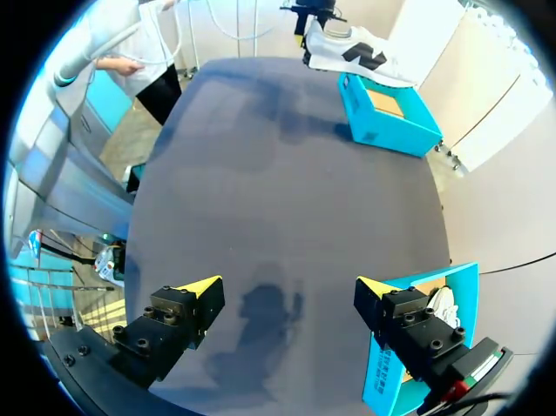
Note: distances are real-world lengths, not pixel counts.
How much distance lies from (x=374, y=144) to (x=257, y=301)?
55.3cm

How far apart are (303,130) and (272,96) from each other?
0.670 feet

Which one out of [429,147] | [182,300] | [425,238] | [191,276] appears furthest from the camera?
[429,147]

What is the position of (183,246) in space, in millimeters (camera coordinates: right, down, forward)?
(-223, 88, 384)

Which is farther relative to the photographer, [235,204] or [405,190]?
[405,190]

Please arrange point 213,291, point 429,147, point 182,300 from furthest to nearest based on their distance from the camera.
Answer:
point 429,147 → point 213,291 → point 182,300

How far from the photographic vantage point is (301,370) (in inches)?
11.55

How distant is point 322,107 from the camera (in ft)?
1.831

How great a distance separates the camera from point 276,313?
0.344 meters

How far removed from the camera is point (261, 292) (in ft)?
1.178

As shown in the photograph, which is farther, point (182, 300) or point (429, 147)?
point (429, 147)

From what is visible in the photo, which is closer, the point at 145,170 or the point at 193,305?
the point at 193,305

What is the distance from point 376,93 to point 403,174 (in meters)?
0.437

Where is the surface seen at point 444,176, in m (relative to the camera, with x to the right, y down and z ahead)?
(1.949, -0.400, 1.472)

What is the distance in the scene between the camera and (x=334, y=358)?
0.998 ft

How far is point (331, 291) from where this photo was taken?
1.192ft

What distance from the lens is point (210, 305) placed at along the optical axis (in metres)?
0.089

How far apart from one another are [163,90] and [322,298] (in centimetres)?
117.8

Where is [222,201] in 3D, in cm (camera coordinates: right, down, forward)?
(-13.2, -1.6, 42.5)

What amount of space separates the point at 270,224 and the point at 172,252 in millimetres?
249

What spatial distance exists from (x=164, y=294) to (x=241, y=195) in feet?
1.221

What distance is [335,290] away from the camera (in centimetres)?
36.4

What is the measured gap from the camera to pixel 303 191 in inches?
17.39
